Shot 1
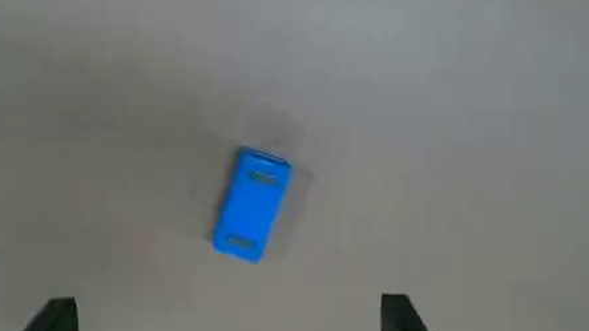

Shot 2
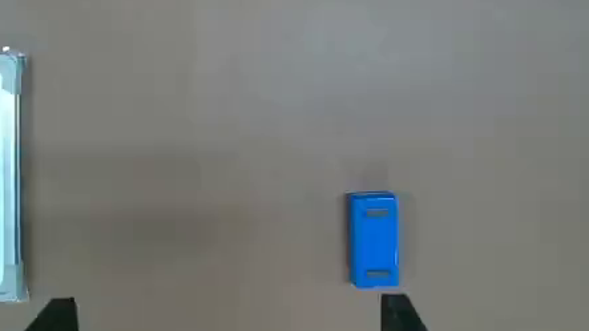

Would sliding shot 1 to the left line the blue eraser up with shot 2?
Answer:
no
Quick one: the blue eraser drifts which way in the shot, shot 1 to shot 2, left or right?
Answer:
right
